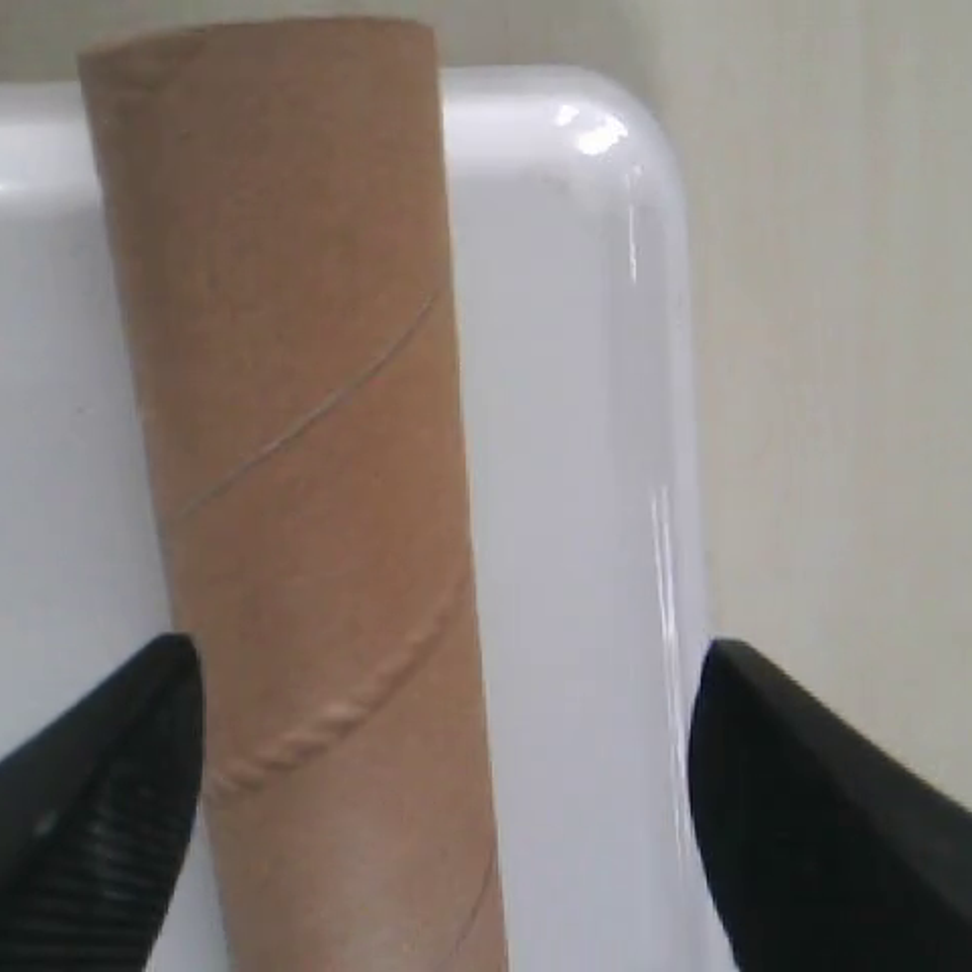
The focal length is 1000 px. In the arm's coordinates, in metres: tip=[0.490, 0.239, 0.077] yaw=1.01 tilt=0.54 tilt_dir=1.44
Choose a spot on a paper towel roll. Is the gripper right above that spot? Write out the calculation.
Paper towel roll: at (270, 152)
Where the gripper would land: (368, 642)
Offset right in the picture ≈ -0.016 m
Offset up in the picture ≈ 0.065 m
Picture right, in the arm's axes = (cos(yaw), sin(yaw)) = (cos(1.01), sin(1.01)) = (0.532, 0.847)
Picture up, in the arm's axes = (-sin(yaw), cos(yaw)) = (-0.847, 0.532)
Move = offset right × picture right + offset up × picture up = -0.016 × (0.532, 0.847) + 0.065 × (-0.847, 0.532) = (-0.064, 0.021) m
Target = tip + move = (0.490, 0.239) + (-0.064, 0.021) = (0.426, 0.260) m
Distance to move = √((-0.064)² + 0.021²) = 0.067 m
Lined up (within 0.02 m)? 0.067 ≥ 0.02, so no
